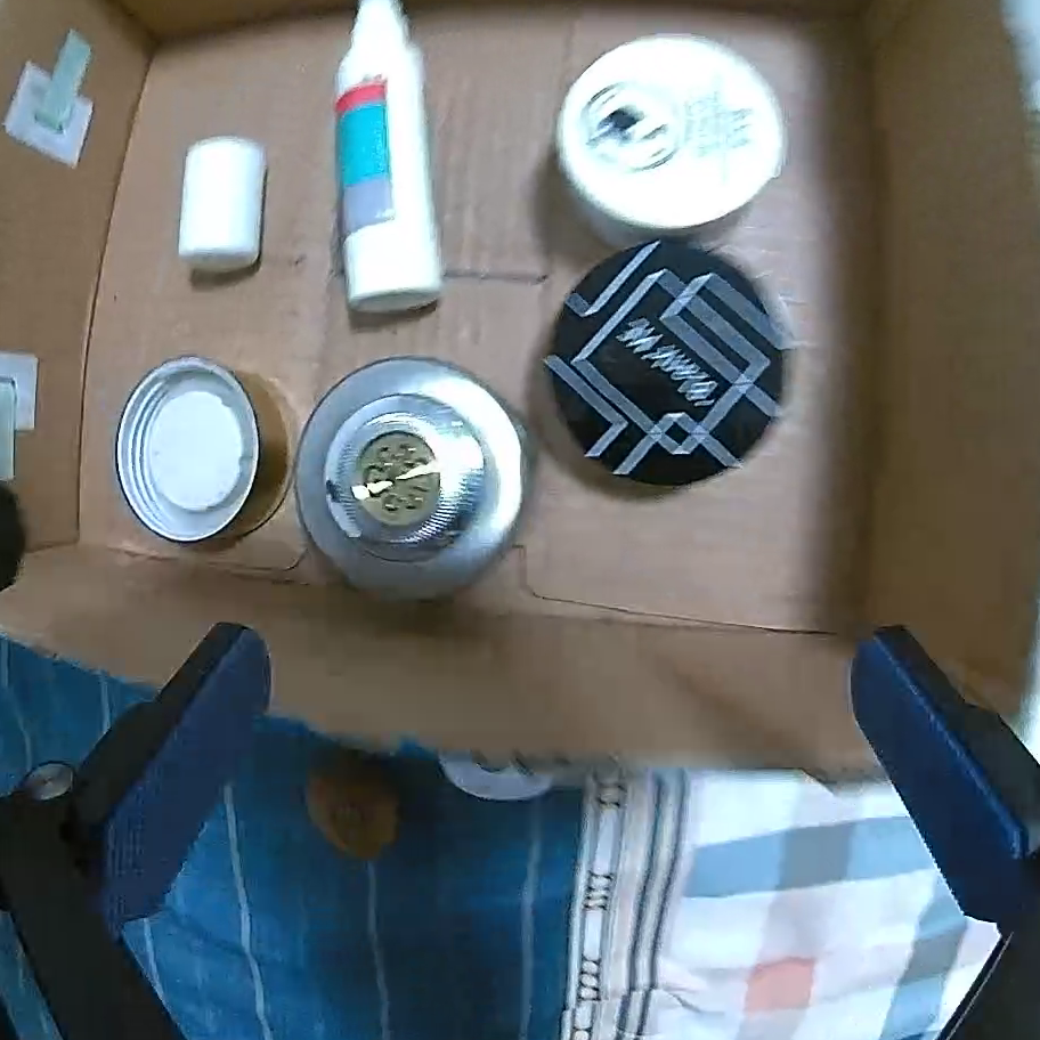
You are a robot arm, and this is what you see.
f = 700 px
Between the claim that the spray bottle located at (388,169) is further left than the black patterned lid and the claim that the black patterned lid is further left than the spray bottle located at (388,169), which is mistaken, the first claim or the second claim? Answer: The second claim
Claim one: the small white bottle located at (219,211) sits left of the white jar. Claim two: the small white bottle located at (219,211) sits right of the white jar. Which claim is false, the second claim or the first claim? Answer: The second claim
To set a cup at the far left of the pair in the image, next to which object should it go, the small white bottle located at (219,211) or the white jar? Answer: The small white bottle
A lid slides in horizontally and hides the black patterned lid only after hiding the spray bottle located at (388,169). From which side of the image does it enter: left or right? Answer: Left
